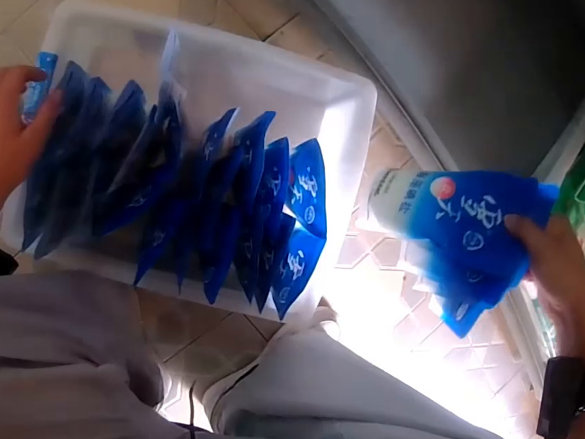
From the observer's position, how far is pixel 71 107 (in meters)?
0.415

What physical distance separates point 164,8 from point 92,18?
152 mm

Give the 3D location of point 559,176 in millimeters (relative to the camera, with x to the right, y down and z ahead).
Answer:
(363, -46, 478)

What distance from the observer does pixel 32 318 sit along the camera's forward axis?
0.277 metres

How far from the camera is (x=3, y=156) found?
0.967 feet

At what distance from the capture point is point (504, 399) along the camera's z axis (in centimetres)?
85.0

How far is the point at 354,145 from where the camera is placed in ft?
1.779

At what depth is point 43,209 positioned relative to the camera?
0.426m

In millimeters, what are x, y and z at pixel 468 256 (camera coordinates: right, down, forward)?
(174, 37, 385)

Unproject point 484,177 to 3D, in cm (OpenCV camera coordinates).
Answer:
(21.0, -4.0, 41.9)

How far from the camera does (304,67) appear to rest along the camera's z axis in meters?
0.542

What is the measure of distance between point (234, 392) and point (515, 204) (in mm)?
471

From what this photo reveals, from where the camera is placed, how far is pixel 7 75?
0.991ft

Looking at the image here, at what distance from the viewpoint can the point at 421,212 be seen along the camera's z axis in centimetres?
42.5
